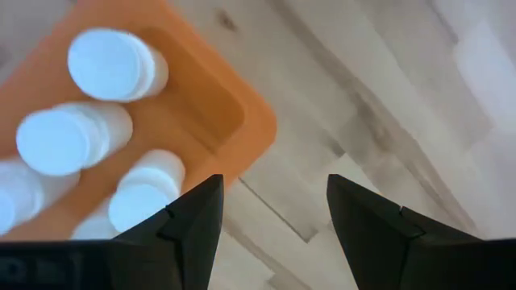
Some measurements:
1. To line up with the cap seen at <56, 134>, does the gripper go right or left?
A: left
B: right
A
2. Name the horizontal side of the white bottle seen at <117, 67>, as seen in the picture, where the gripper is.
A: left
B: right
B
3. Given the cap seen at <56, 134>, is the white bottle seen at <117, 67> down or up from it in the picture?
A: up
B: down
A
